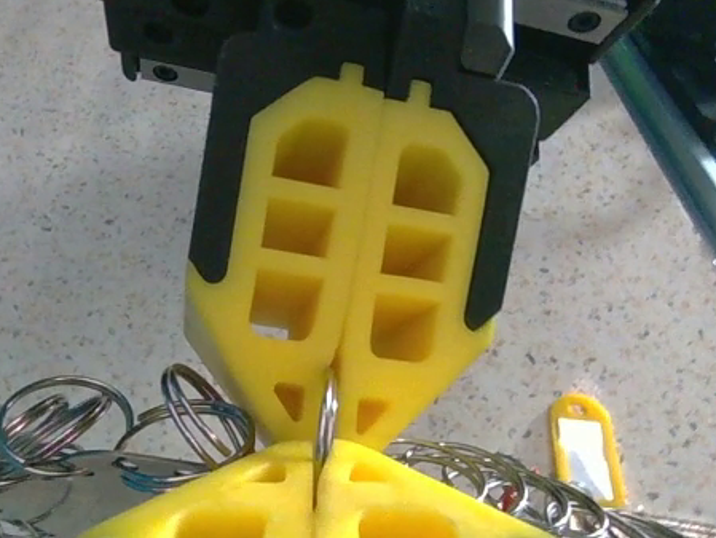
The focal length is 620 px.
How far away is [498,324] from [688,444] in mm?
82

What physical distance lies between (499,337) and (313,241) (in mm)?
186

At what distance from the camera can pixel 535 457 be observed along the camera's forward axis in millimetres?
239

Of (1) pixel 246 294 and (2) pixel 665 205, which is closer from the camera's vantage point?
(1) pixel 246 294

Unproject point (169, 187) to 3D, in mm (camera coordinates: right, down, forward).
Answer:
(-100, -43, 322)

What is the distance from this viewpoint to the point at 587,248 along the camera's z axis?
0.993ft

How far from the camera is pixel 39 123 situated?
35.3cm

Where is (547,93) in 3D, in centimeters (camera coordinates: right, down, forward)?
(4.0, -3.7, 13.5)

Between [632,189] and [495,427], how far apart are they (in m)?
0.16

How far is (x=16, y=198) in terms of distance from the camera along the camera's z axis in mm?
315

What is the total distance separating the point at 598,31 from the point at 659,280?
0.650 ft

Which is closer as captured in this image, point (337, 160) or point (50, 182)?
point (337, 160)

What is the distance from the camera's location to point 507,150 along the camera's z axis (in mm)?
101

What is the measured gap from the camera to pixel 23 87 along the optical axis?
1.232 feet

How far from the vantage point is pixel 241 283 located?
0.306 feet

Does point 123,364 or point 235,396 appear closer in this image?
point 235,396

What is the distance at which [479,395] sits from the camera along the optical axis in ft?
0.83

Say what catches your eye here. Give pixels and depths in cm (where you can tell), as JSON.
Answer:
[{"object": "thin keyring", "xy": [326, 412]}, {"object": "yellow key", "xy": [586, 447], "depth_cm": 23.9}]
